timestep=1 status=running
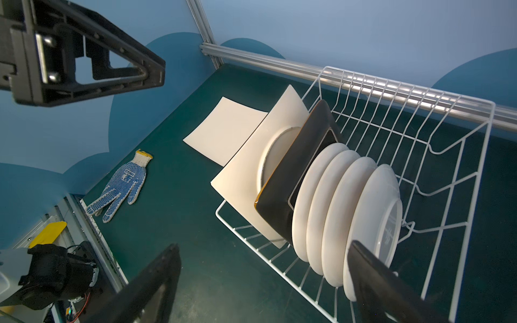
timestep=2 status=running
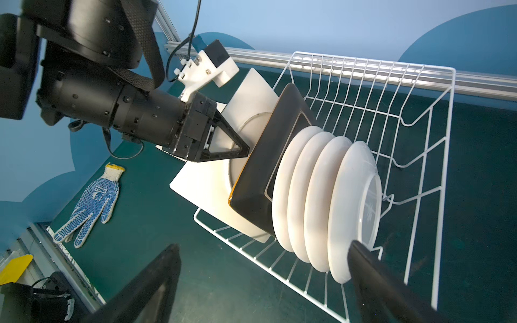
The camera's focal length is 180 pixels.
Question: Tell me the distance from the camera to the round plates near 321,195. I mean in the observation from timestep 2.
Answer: 0.223 meters

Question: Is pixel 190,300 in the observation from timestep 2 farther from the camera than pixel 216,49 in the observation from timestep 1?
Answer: no

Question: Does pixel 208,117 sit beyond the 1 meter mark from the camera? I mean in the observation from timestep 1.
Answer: no

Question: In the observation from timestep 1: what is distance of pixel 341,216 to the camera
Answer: 0.231 meters

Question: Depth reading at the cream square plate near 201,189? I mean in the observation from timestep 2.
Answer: 0.239 meters

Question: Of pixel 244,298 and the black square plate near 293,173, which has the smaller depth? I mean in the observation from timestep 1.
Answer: the black square plate near 293,173

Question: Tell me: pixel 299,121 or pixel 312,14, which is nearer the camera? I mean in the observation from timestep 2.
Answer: pixel 299,121

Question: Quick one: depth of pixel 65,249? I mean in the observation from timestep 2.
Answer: 0.471 meters

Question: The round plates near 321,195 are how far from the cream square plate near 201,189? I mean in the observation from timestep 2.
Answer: 0.155 meters

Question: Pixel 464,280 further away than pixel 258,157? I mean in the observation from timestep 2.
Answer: yes

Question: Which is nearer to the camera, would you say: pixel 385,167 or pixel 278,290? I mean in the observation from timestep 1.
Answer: pixel 385,167

